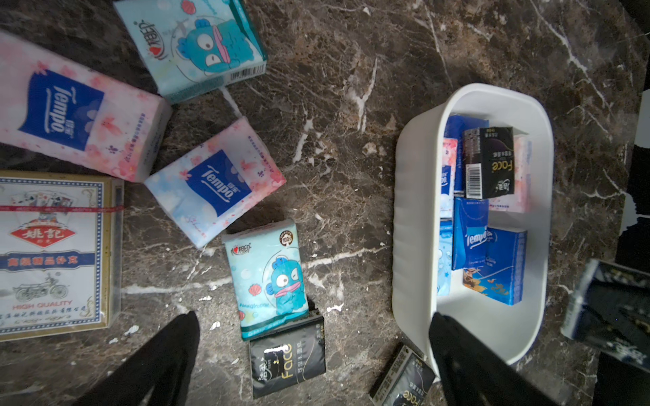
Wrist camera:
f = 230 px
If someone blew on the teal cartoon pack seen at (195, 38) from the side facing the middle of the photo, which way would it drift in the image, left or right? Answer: Left.
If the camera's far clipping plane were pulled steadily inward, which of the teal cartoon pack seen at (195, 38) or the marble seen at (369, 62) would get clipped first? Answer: The marble.
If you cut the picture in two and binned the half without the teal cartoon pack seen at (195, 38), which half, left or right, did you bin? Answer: Right.
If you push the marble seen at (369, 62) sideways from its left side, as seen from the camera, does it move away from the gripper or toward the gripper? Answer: Away from the gripper.
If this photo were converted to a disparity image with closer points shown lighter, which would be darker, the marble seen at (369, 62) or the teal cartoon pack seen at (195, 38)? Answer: The marble.
